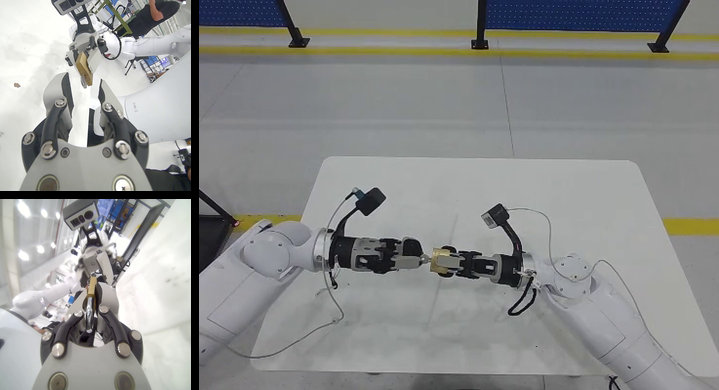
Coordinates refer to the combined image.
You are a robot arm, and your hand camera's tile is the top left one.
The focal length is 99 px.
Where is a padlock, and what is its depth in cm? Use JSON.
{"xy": [83, 66], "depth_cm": 14.0}
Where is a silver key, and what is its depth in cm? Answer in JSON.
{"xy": [83, 81], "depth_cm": 14.9}
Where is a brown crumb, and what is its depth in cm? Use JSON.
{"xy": [17, 85], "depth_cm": 23.3}
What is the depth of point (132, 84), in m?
3.361
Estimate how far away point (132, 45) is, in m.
0.506
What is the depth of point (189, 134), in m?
0.262
